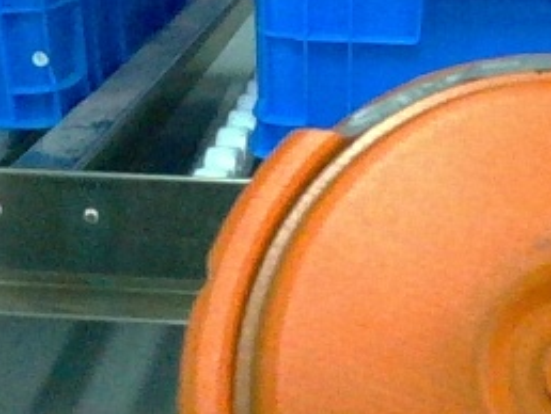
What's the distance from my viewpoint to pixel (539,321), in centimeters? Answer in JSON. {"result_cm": 7.6}
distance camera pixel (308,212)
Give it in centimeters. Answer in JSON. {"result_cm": 7.7}
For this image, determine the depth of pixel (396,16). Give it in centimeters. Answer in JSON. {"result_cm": 49.5}
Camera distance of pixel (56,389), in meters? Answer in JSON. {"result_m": 0.884}
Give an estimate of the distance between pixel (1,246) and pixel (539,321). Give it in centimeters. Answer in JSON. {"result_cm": 48.9}
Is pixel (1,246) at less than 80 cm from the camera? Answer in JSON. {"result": true}
